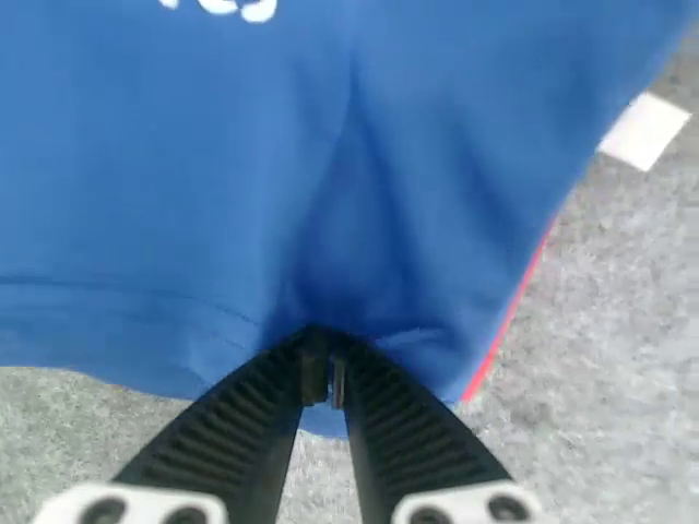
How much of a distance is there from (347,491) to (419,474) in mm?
120

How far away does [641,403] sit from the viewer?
0.167 metres

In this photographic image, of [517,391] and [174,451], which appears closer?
[174,451]

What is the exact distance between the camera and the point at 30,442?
191mm

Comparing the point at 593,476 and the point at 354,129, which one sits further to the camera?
the point at 593,476

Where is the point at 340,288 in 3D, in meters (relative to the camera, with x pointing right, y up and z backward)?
(-0.005, -0.007, -0.130)

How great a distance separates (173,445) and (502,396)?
117mm

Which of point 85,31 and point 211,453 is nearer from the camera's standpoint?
point 211,453

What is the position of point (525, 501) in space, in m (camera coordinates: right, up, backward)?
(0.025, -0.036, -0.074)

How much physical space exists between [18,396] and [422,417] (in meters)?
0.164

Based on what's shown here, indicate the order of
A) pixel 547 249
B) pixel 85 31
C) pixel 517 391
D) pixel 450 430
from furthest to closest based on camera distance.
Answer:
pixel 517 391 → pixel 547 249 → pixel 85 31 → pixel 450 430

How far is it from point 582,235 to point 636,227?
1.4cm

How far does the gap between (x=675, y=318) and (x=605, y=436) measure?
51mm

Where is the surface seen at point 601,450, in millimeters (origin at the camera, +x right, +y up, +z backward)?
(86, -67, -177)

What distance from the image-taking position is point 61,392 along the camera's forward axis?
0.591ft

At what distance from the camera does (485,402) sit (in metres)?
0.171

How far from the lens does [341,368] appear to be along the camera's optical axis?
11.9 centimetres

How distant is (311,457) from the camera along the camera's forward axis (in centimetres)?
18.6

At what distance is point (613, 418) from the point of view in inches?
6.71

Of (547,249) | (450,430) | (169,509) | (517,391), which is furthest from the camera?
(517,391)

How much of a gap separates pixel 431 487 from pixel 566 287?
0.090 metres

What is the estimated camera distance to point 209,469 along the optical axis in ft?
0.275

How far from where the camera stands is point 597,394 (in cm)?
16.7
